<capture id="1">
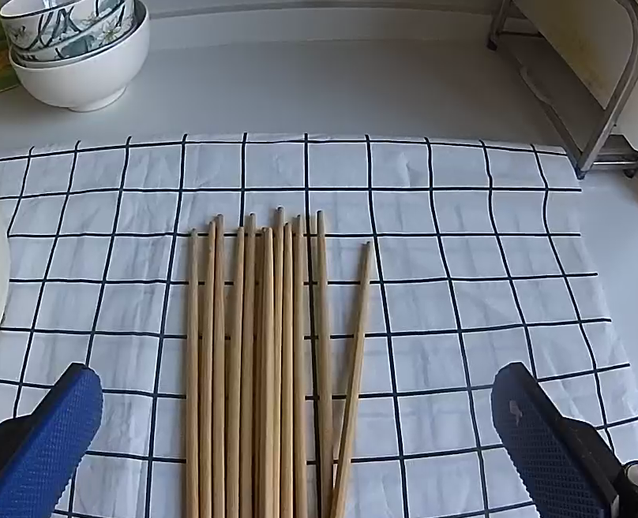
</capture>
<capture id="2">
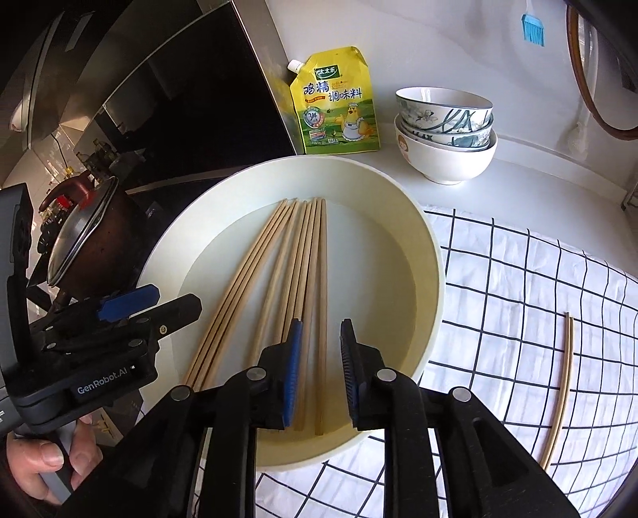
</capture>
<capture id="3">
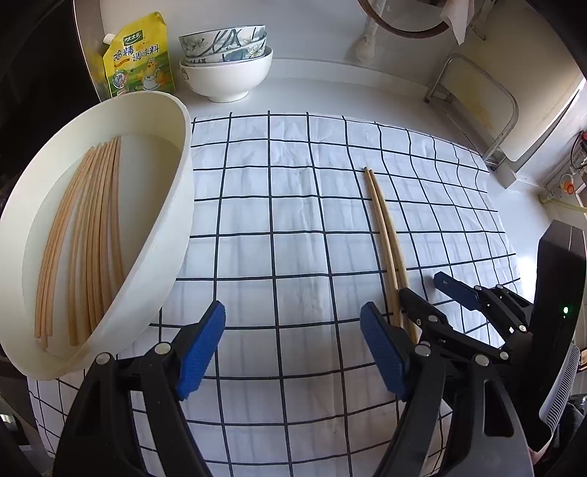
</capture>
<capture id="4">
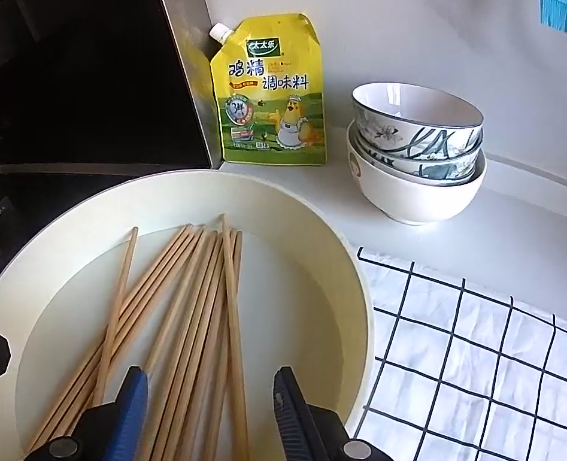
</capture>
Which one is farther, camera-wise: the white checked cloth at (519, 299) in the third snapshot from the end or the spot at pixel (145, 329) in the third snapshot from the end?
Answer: the white checked cloth at (519, 299) in the third snapshot from the end
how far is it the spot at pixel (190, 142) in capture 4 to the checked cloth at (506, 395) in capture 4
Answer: 15.5 inches
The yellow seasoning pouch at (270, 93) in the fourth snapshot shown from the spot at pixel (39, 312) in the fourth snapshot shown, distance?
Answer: 12.9 inches
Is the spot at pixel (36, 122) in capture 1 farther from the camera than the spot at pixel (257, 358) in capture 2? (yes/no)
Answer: yes
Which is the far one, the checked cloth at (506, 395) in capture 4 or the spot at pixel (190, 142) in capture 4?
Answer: the spot at pixel (190, 142) in capture 4
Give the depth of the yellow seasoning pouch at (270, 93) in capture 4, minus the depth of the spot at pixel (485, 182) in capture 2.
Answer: 4.8 inches
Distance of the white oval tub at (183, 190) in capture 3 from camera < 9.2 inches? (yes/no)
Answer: yes
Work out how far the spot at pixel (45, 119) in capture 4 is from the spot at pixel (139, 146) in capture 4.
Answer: 6.6 inches
